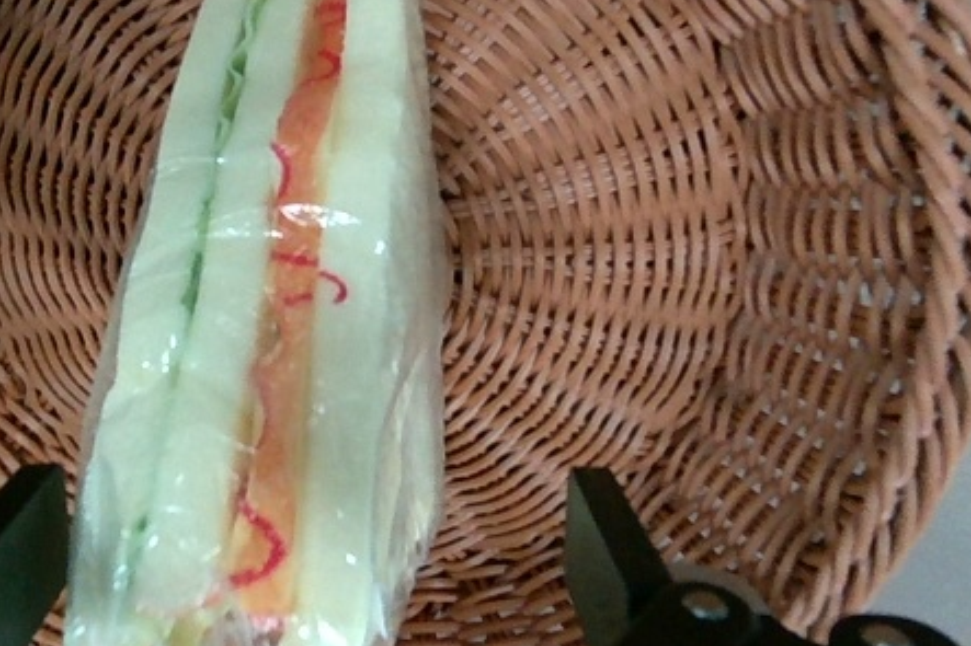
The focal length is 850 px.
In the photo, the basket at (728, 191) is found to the right of the gripper.
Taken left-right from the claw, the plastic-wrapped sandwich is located 0.8 centimetres to the left.
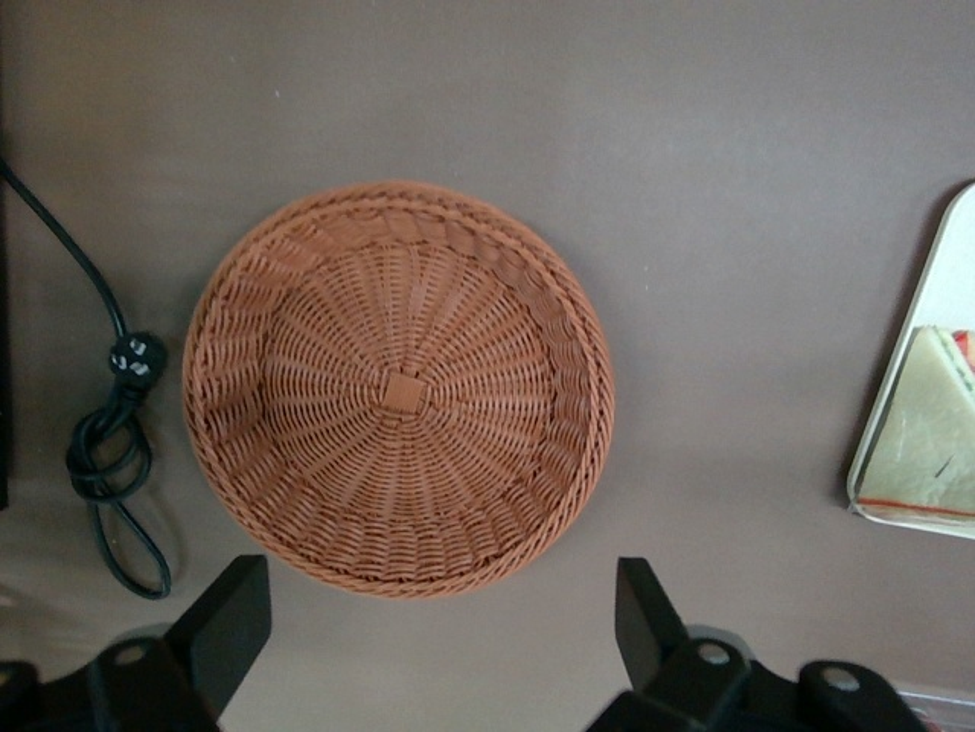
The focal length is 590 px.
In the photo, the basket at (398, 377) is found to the left of the gripper.
